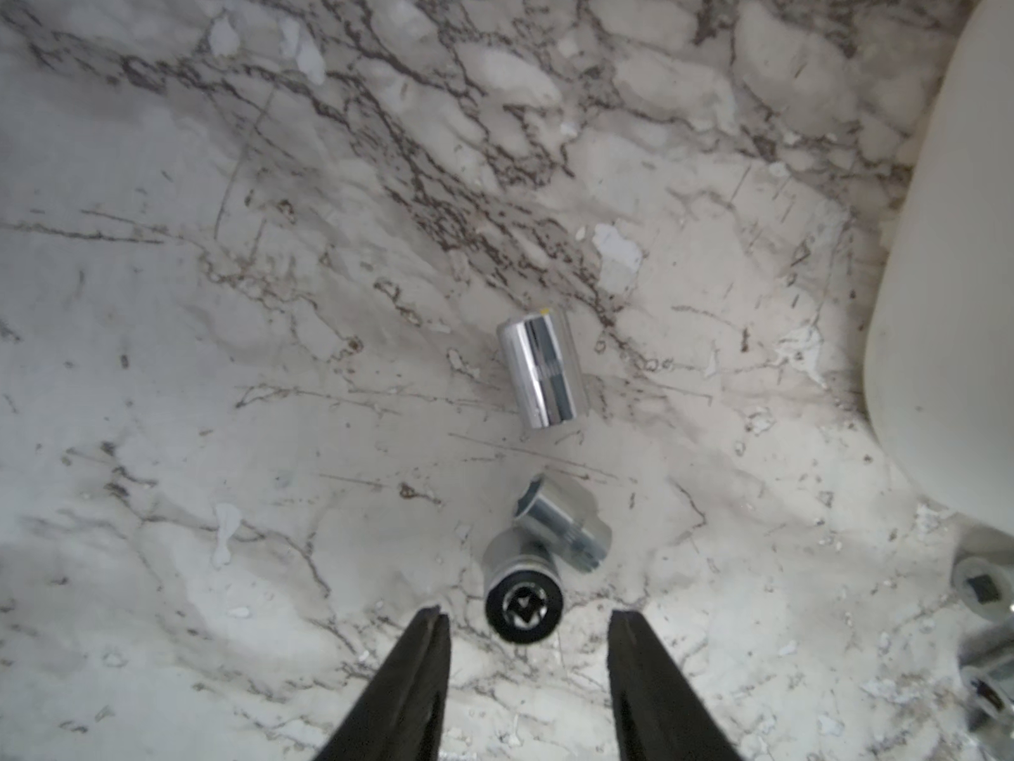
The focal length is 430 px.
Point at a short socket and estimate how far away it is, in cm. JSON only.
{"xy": [523, 593], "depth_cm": 10.2}
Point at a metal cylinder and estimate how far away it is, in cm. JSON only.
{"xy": [556, 505], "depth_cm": 10.8}
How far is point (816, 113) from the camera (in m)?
0.12
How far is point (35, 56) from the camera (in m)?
0.10
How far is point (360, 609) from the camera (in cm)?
11.8
